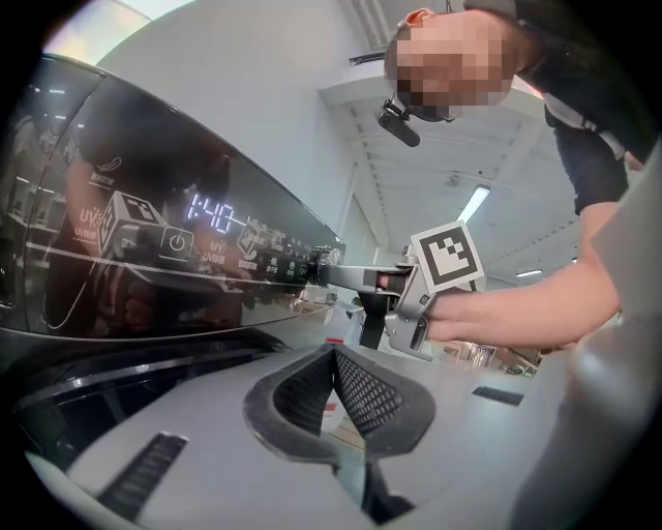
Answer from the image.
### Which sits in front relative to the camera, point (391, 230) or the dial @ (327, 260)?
the dial @ (327, 260)

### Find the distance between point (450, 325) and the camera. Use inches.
~5.5 inches

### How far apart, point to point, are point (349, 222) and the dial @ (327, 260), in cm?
~268.6 centimetres

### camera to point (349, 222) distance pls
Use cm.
~276.4 centimetres

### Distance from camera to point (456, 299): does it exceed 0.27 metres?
no

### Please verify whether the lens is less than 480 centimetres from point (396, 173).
yes

